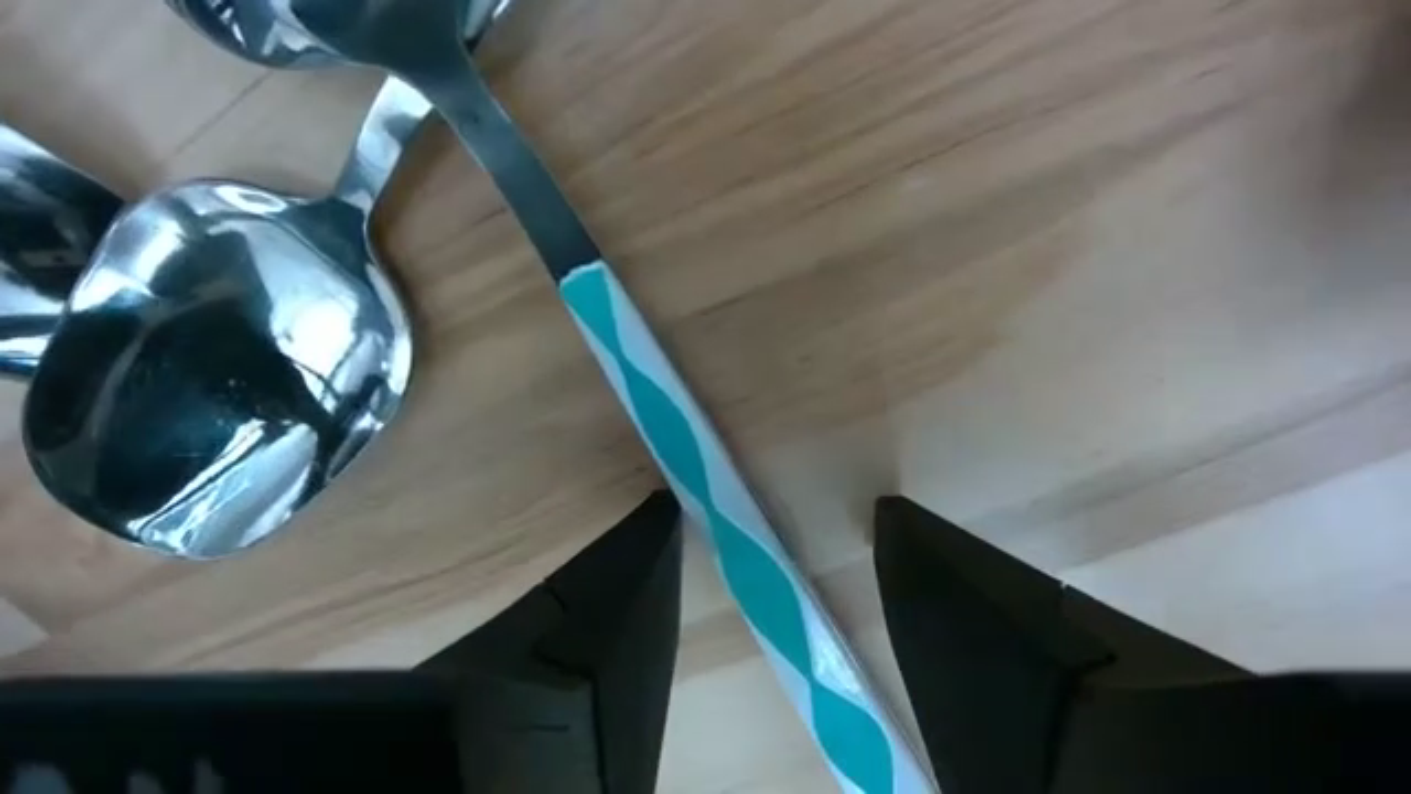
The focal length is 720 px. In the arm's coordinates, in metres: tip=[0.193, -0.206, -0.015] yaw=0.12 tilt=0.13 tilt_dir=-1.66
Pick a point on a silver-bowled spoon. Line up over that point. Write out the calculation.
Silver-bowled spoon: at (706, 475)
Where the gripper would land: (778, 528)
Gap right in the picture ≈ -0.011 m
Gap up in the picture ≈ 0.016 m
Picture right, in the arm's axes = (cos(yaw), sin(yaw)) = (cos(0.12), sin(0.12)) = (0.993, 0.120)
Picture up, in the arm's axes = (-sin(yaw), cos(yaw)) = (-0.120, 0.993)
Move = gap right × picture right + gap up × picture up = -0.011 × (0.993, 0.120) + 0.016 × (-0.120, 0.993) = (-0.013, 0.015) m
Target = tip + move = (0.193, -0.206) + (-0.013, 0.015) = (0.180, -0.191) m
Length of the move = √((-0.013)² + 0.015²) = 0.01985 m
Lined up to begin with (within 0.02 m)? 0.01985 < 0.02, so yes
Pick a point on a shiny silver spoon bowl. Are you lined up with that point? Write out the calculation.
Shiny silver spoon bowl: at (221, 398)
Where the gripper would land: (778, 528)
Gap right in the picture ≈ -0.072 m
Gap up in the picture ≈ 0.027 m
Picture right, in the arm's axes = (cos(yaw), sin(yaw)) = (cos(0.12), sin(0.12)) = (0.993, 0.120)
Picture up, in the arm's axes = (-sin(yaw), cos(yaw)) = (-0.120, 0.993)
Move = gap right × picture right + gap up × picture up = -0.072 × (0.993, 0.120) + 0.027 × (-0.120, 0.993) = (-0.075, 0.018) m
Target = tip + move = (0.193, -0.206) + (-0.075, 0.018) = (0.118, -0.188) m
Length of the move = √((-0.075)² + 0.018²) = 0.077 m
Lined up (within 0.02 m)? 0.077 ≥ 0.02, so no
